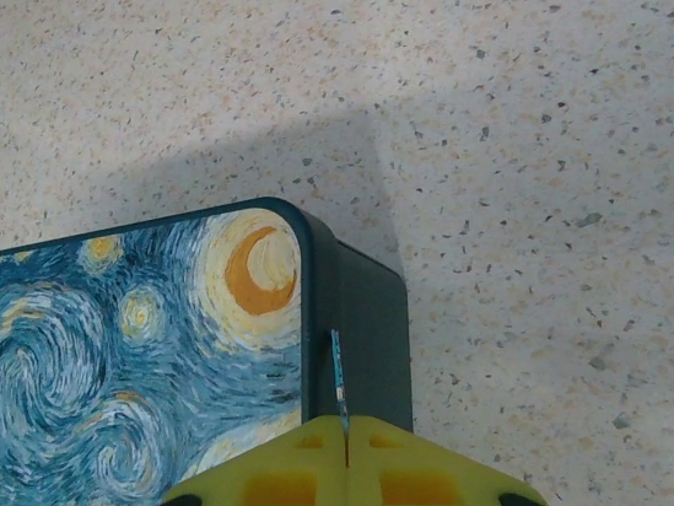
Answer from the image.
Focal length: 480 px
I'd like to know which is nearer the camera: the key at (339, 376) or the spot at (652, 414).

The key at (339, 376), it seems.

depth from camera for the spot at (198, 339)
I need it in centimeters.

Looks like 11.0cm.

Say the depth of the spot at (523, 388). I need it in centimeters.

The camera is 14.8cm from the spot at (523, 388).

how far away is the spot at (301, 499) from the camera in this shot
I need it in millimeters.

72mm.

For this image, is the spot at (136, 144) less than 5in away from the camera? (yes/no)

No

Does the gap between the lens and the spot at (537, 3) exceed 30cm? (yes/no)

No

